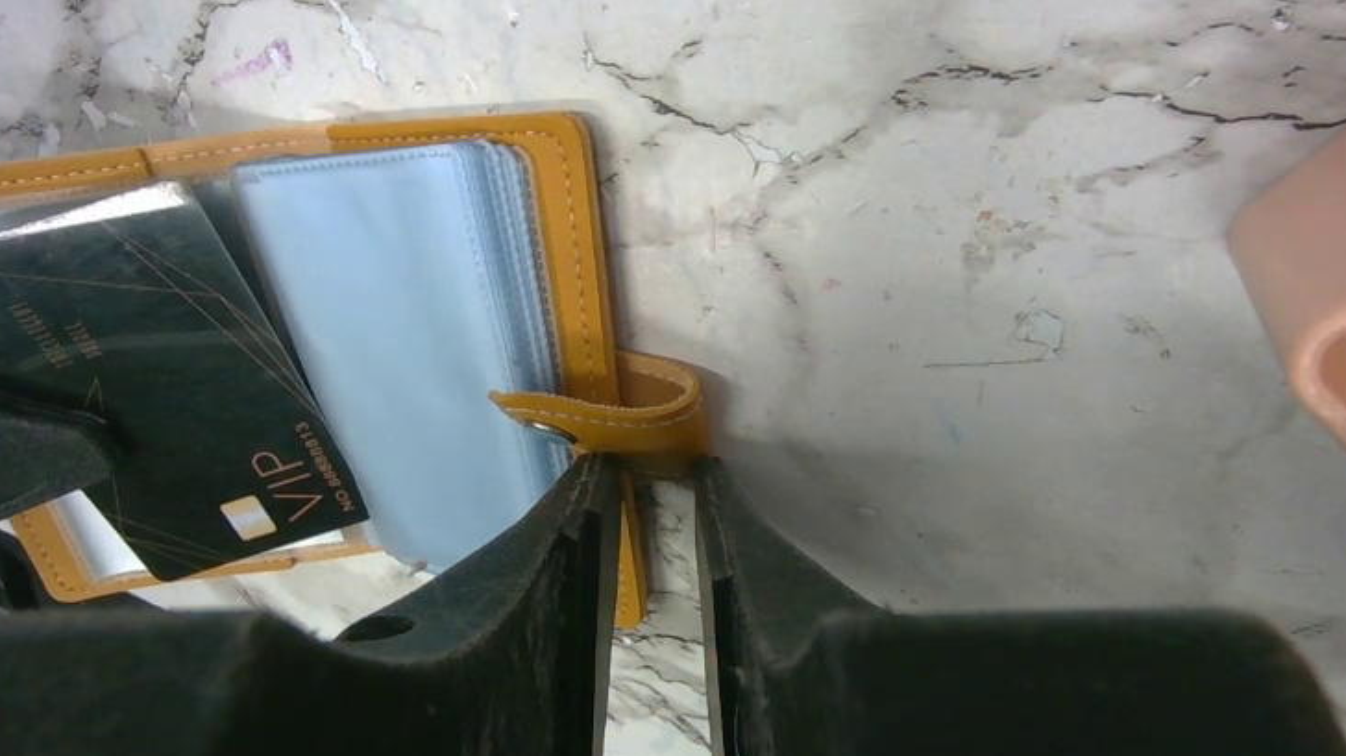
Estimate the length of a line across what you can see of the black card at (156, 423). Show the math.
Physical size ≈ 8.1 cm
Edges: (40, 222), (235, 560)
Apparent size = sqrt((235 - 40)^2 + (560 - 222)^2) = 390 px
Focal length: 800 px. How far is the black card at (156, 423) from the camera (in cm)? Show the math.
Depth = focal length * physical size / apparent size = 800 * 8.1 / 390 = 16.6 cm
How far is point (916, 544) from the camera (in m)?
0.138
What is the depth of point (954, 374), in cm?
12.3
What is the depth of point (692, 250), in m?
0.134
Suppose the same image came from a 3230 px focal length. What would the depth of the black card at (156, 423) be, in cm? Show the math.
Depth = focal length * physical size / apparent size = 3230 * 8.1 / 390 = 67.1 cm
